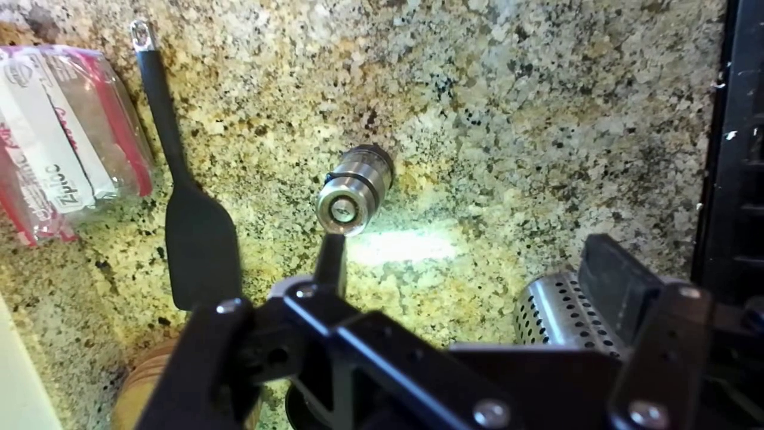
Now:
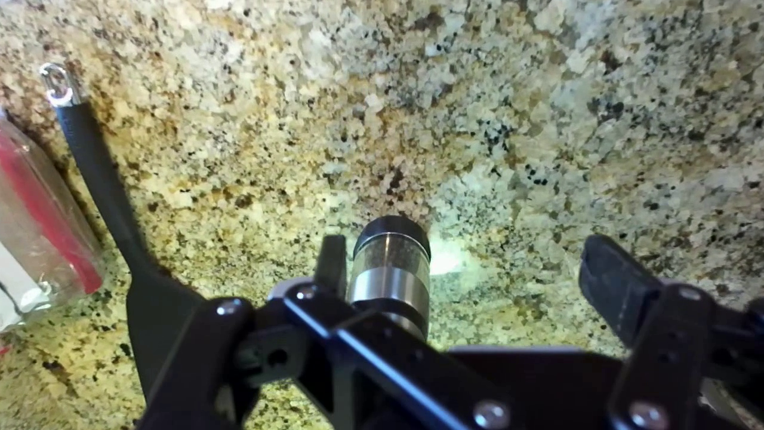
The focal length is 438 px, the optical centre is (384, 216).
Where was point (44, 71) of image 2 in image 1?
[133, 26]
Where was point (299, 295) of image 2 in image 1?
on the gripper
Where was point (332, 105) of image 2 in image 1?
[328, 59]
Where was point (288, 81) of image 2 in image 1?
[298, 40]
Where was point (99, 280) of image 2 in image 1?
[150, 187]
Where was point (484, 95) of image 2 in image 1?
[434, 55]
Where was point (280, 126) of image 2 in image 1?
[291, 74]
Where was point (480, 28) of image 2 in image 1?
[431, 7]
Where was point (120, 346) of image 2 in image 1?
[157, 249]
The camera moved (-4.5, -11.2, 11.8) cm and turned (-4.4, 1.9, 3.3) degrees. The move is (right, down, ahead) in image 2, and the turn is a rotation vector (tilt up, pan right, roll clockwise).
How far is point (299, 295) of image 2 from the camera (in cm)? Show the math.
Match in image 1: it moves with the camera, so can't triangulate
Depth ≈ 11.4 cm
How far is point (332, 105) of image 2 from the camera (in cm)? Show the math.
Match in image 1: (328, 59)
Lens distortion: small
Corrected for the turn = (328, 59) rotated by (4.4, -1.9, -3.3) degrees = (301, 23)
Shift in y = 23 − 105 = -82 px
Pixels from centre = 23 − 216 = -193 px
Depth = (focal length × move down − pixels from centre × move ahead) ÷ shift = (438 × (-11.2) − (-193) × 11.8) ÷ (-82) = (-4905.6 − (-2277.4)) ÷ (-82) = -2628.2 ÷ (-82) = 32.1 cm
